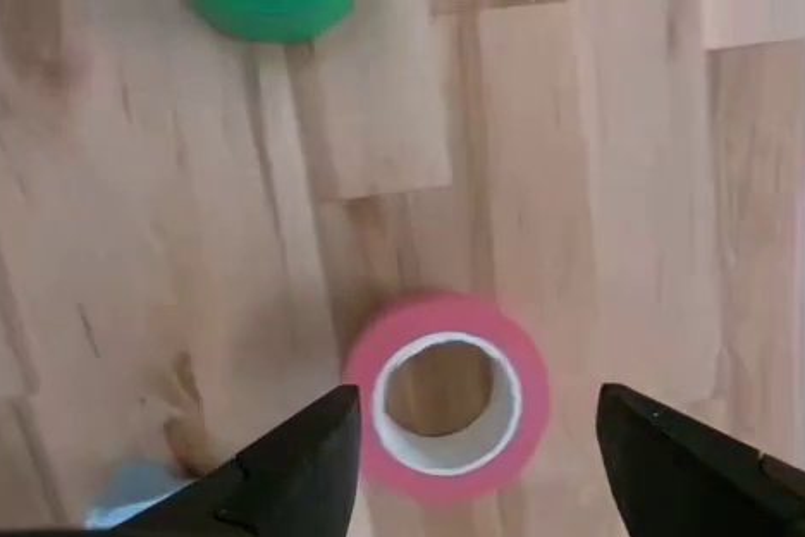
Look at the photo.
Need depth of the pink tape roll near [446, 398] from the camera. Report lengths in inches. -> 7.4 inches
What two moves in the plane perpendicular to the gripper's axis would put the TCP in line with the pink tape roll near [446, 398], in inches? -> left 0.3 inches / down 1.5 inches
